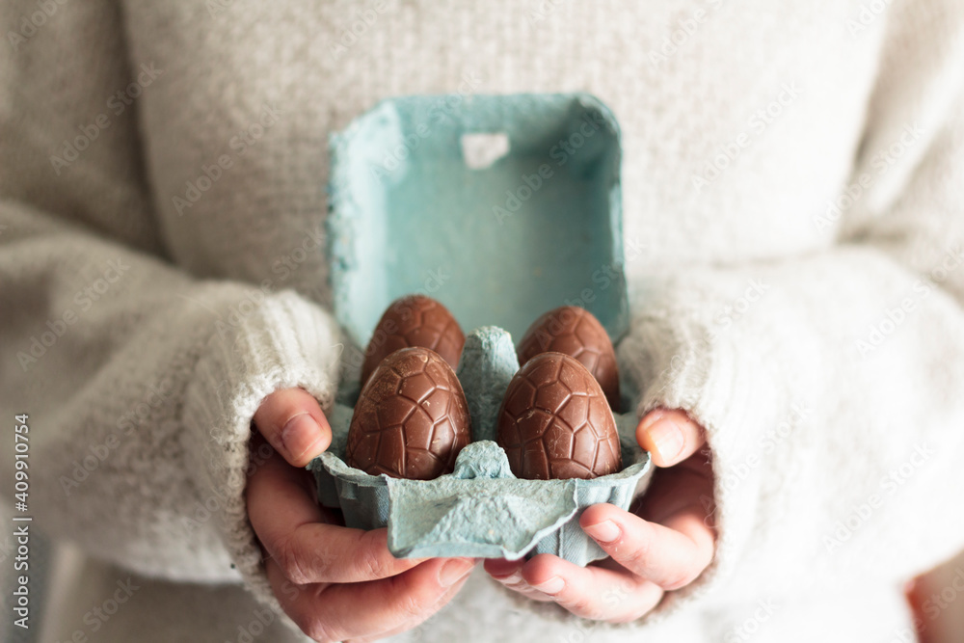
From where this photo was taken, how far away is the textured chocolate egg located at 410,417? About 9.5in.
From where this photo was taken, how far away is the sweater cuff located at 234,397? About 9.7in.
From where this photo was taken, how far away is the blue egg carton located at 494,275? About 13.8in.
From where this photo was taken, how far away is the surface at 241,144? About 13.6in.
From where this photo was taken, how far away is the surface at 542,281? About 13.7in.
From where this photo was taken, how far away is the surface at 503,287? About 13.8in.
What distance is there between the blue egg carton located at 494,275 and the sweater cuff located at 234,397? About 5.3in apart.
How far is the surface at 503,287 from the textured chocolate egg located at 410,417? Just about 4.7in.
